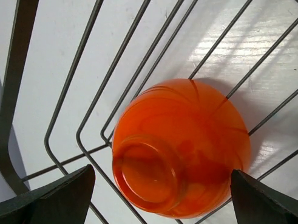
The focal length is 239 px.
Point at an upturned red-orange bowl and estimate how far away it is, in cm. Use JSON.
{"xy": [178, 149], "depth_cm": 13.6}
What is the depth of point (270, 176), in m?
0.19
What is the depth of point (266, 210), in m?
0.09
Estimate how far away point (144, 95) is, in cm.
16.4
